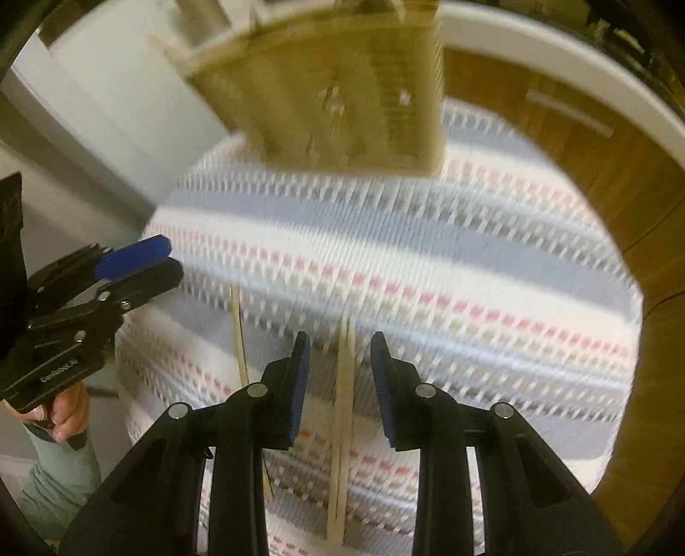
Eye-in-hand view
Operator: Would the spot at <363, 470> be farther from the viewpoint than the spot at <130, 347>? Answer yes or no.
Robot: no
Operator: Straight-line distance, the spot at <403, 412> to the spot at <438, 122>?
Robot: around 0.173 metres
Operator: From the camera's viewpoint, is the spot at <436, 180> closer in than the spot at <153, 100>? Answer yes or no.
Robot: yes
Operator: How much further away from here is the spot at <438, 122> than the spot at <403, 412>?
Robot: around 0.075 metres
